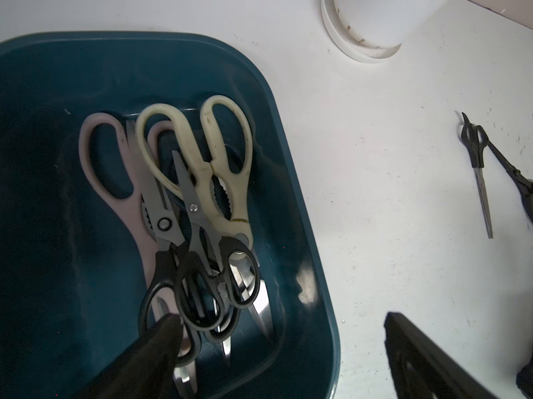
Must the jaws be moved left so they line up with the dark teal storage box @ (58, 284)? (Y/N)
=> Y
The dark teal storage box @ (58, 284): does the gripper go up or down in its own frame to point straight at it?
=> down
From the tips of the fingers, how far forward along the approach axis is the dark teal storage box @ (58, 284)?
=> 1.6 inches
